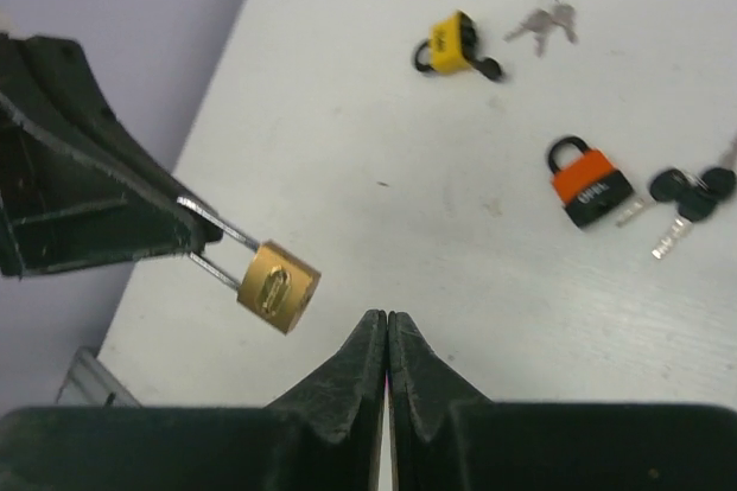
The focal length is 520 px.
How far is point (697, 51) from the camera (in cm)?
36.5
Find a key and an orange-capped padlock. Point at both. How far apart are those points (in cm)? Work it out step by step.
Key: pixel (671, 180), depth ≈ 34.8 cm
Orange-capped padlock: pixel (590, 183), depth ≈ 36.2 cm
Gap in the image plane ≈ 5.0 cm
Depth gap = 36.2 − 34.8 = 1.4 cm
Distance = √(gap in the image plane² + depth gap²) = √(5.0² + 1.4²) = 5.2 cm
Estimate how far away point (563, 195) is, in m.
0.38
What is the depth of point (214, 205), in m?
0.66
